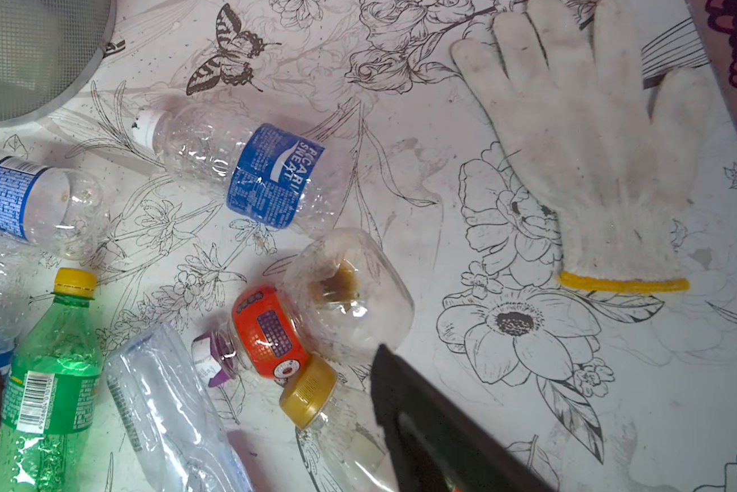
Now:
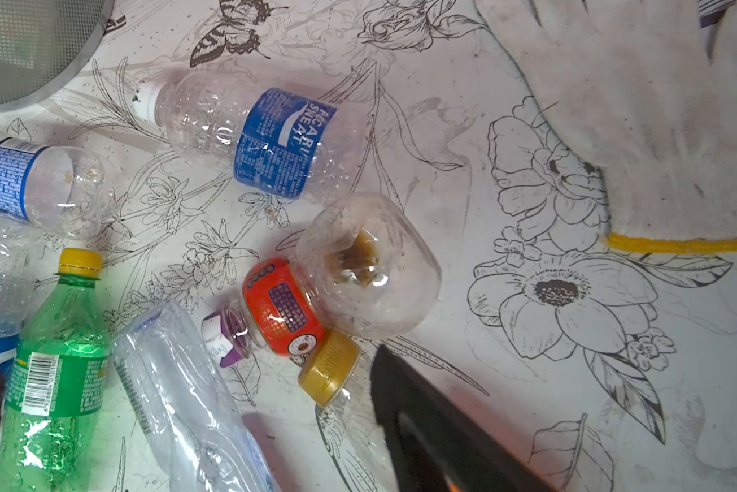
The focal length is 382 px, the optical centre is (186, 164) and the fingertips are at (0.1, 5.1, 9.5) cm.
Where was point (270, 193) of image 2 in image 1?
[259, 222]
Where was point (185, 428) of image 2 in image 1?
[174, 446]
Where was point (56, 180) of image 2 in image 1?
[54, 200]
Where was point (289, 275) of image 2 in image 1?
[277, 302]
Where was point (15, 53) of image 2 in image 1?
[17, 75]
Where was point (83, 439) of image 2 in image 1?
[74, 455]
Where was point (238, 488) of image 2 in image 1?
out of view
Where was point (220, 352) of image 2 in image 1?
[209, 373]
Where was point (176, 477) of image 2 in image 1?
[164, 490]
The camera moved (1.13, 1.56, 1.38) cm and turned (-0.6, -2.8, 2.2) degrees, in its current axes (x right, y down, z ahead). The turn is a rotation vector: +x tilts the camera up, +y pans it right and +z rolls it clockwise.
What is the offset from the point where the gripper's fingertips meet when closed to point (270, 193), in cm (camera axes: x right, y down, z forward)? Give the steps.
Match in image 1: (259, 222)
Lens distortion: small, but non-square pixels can throw off triangulation
Depth by eye: about 26.4 cm
Right of the camera = (x - centre x) * depth / focal length = (270 - 186) * 26.4 / 382 = 5.8 cm
Down from the camera = (y - centre y) * depth / focal length = (193 - 164) * 26.4 / 382 = 2.0 cm
Offset = (right, down, depth) - fingertips = (5.8, 2.0, 26.4) - (0.1, 5.1, 9.5) = (5.7, -3.1, 16.9) cm
If I closed now, would that point be between the fingertips? no
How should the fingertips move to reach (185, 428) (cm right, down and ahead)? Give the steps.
Match in image 1: (174, 446)
Lens distortion: small
With the camera's turn undone = (174, 446) rotated by (0.6, 2.8, -2.2) degrees = (203, 440)
Shift in x = 203 - 185 = 18 px
Pixels from centre = 203 - 186 = 17 px
Depth = (focal length * move right - pixels from centre * move ahead) / shift = (382 * 1.13 - 17 * 1.38) / 18 = (431.66 - 23.46) / 18 = 408.2 / 18 = 22.7 cm
Right of the camera: about 0.0 cm
Down from the camera: about 14.6 cm
Offset = (right, down, depth) - fingertips = (0.0, 14.6, 22.7) - (0.1, 5.1, 9.5) = (-0.1, 9.5, 13.2) cm
If I closed now, would that point be between the fingertips? no
